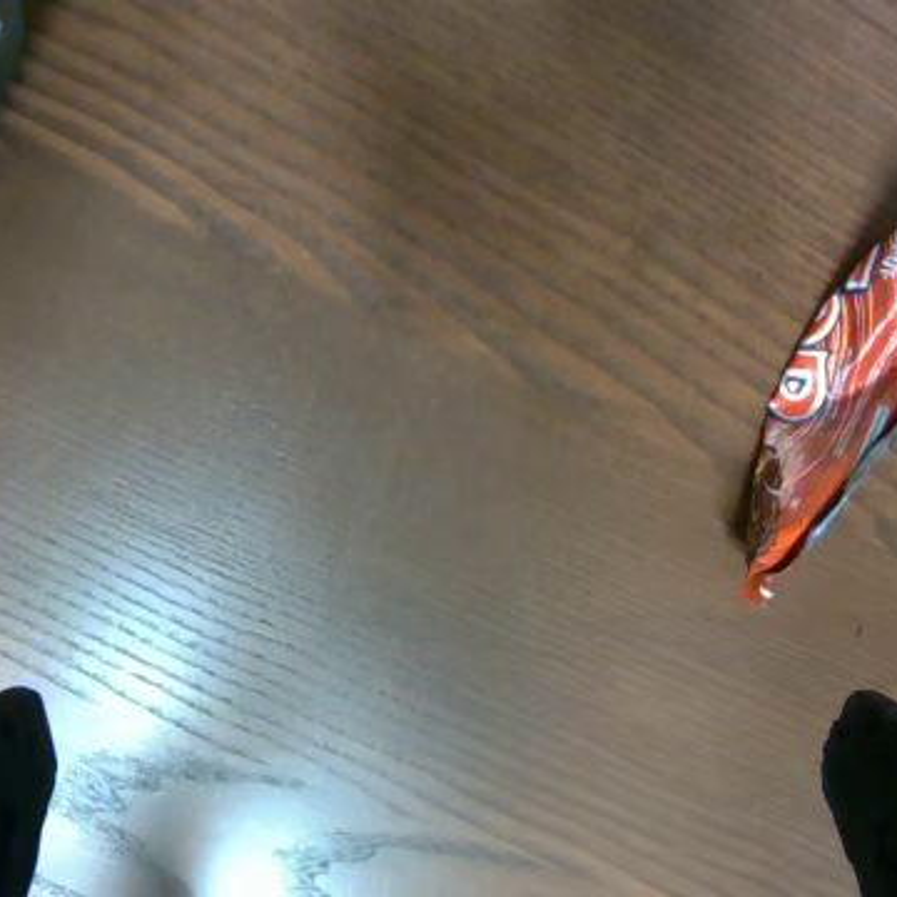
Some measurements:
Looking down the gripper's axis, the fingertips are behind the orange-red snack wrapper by 23 cm.
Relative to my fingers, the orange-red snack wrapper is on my right.
